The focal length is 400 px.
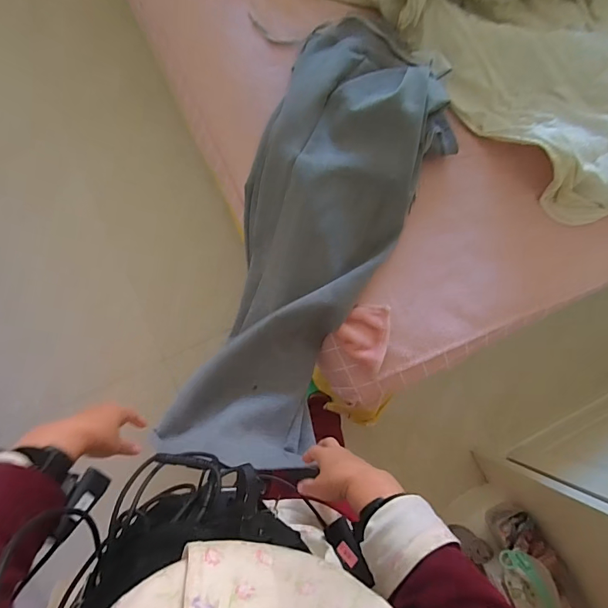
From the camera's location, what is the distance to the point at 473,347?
753 mm

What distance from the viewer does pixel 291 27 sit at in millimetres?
758

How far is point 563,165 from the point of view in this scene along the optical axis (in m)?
0.684

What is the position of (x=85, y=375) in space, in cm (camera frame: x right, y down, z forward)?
(-63.1, 20.6, 114.9)

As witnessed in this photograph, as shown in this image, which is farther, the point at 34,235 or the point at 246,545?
the point at 34,235

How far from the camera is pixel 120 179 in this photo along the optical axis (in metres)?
1.183

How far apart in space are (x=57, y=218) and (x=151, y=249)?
0.272 metres

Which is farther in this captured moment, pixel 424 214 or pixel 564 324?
pixel 564 324

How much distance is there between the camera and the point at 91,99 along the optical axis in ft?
3.818

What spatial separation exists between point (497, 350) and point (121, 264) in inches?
54.25

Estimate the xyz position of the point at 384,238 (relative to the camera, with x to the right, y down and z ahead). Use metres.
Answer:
(0.141, -0.114, 0.696)

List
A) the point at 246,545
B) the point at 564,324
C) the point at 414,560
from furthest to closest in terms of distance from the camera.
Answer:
the point at 564,324, the point at 414,560, the point at 246,545

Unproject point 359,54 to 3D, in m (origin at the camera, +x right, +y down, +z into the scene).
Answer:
(0.095, -0.430, 0.685)

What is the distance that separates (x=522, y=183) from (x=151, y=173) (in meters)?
0.985

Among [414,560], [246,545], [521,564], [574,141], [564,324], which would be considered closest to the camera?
[246,545]

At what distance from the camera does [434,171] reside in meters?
0.757

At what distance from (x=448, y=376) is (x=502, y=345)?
1.593ft

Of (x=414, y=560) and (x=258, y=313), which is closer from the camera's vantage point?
(x=414, y=560)

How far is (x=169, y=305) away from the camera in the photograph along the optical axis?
46.55 inches

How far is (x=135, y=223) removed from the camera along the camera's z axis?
1192mm

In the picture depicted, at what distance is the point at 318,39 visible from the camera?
71.4 centimetres

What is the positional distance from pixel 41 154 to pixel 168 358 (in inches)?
26.61

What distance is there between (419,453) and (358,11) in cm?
111.4
